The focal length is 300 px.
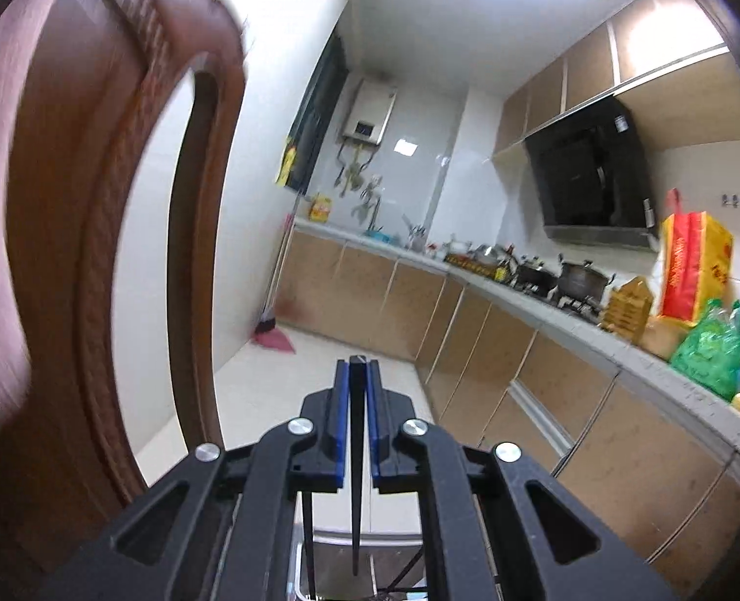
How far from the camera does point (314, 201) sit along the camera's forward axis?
8.091 feet

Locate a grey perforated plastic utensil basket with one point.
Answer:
(339, 592)

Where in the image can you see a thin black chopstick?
(356,472)

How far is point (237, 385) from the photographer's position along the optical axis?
1.300 m

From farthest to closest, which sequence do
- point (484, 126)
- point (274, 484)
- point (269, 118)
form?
point (484, 126) → point (269, 118) → point (274, 484)

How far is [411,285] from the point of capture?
2.133 metres

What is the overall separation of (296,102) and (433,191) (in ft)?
5.061

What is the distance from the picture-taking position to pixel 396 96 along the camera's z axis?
226.7cm

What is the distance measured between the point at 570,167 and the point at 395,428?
1735 millimetres

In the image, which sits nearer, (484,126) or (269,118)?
(269,118)

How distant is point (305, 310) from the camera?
2.194 meters

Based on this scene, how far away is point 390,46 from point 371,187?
49.95 inches

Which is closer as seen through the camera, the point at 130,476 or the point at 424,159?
the point at 130,476

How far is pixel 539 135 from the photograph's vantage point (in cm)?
137.4

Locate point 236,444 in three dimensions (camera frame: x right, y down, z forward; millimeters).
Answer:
(-491, 542, 951)

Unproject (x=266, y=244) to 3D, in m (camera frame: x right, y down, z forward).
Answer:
(-0.569, -0.308, 1.574)

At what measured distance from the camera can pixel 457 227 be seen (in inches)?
87.65

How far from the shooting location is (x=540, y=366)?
2.757 ft

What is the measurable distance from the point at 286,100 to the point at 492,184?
1.716 metres
